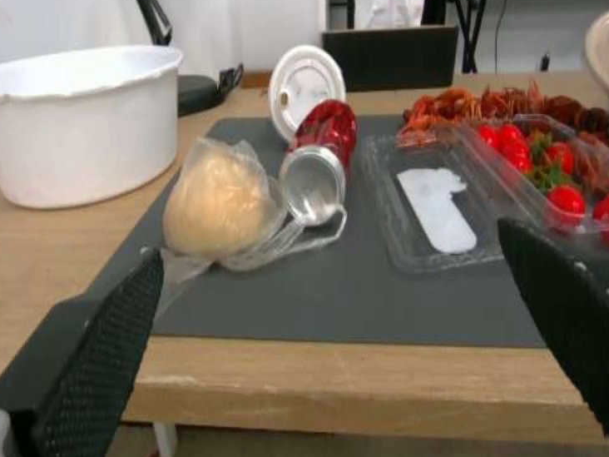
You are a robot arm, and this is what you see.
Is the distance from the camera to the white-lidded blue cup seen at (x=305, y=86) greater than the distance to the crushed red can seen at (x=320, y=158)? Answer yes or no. Yes.
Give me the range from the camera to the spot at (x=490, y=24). About 2558 millimetres.
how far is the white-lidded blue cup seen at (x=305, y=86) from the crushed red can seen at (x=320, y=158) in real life About 168 millimetres.
